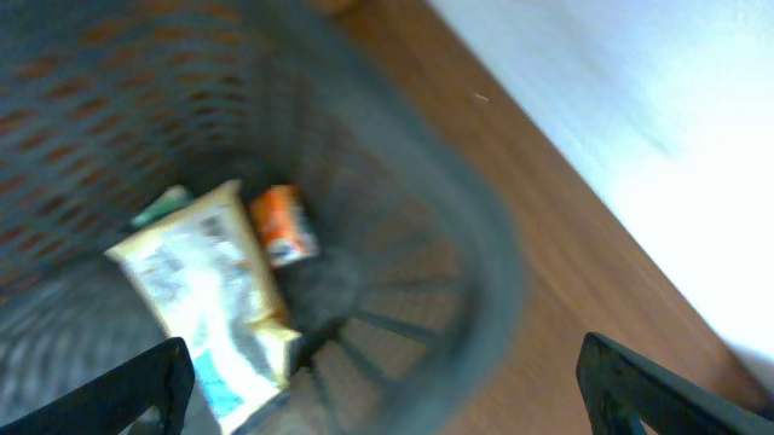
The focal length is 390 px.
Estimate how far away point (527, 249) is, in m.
0.521
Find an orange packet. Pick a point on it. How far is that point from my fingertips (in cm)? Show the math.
Where the fingertips would meet: at (384, 357), depth: about 9.5 cm
Orange packet: at (288, 242), depth: about 36.2 cm
Forward = object depth - fingertip depth = 36.2 - 9.5 = 26.7 cm
Right of the fingertips: about -9.1 cm
Down from the fingertips: about -1.2 cm
Distance = sqrt(forward^2 + right^2 + down^2) = sqrt(26.7^2 + (-9.1)^2 + (-1.2)^2) = 28.2 cm
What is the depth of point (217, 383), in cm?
34.1
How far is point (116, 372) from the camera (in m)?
0.074
